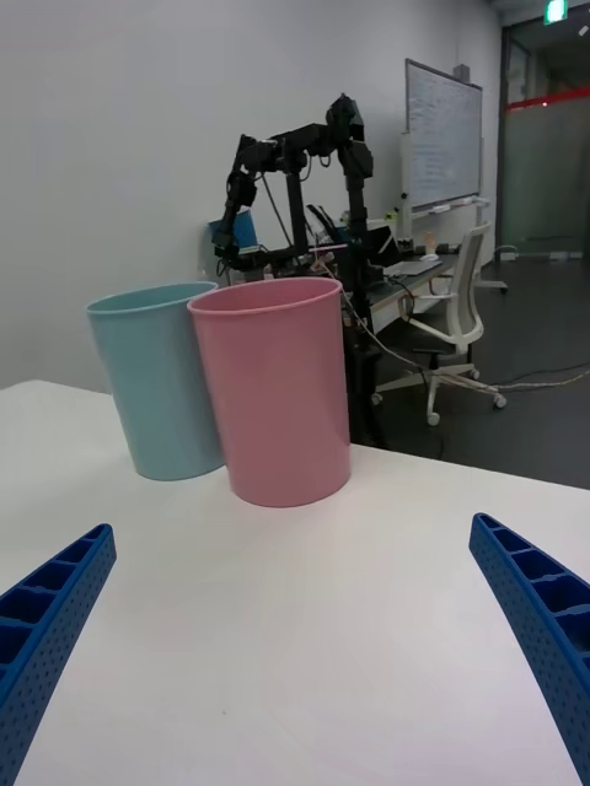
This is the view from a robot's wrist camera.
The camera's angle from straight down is 69 deg.
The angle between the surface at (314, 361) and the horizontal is 87 deg.
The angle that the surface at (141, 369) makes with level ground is 87 deg.
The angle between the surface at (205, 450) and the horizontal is 88 deg.
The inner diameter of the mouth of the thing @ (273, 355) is 15.8 cm.
